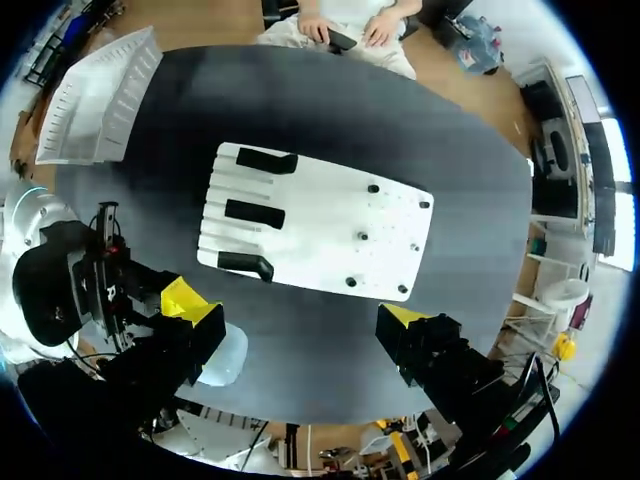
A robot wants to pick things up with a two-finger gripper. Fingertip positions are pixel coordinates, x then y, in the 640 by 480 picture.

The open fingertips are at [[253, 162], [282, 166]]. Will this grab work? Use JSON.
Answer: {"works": false, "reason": "too_narrow"}

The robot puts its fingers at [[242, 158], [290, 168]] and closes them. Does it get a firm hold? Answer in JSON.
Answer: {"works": false, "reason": "too_narrow"}

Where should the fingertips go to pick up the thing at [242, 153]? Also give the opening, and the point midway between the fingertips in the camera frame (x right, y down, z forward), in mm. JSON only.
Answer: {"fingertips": [[264, 180], [273, 148]], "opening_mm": 41, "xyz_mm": [-45, -80, 233]}

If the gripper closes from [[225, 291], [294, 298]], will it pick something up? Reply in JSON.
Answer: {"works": false, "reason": "misses"}

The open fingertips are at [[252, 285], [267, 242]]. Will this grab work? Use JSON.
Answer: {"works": true}

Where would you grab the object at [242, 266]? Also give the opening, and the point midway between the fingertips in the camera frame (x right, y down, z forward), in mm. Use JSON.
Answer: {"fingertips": [[245, 277], [251, 244]], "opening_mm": 42, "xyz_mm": [-71, 34, 244]}

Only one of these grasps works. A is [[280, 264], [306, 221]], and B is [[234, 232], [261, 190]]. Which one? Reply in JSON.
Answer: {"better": "B", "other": "misses"}

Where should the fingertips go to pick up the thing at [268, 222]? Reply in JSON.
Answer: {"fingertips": [[253, 231], [260, 195]]}

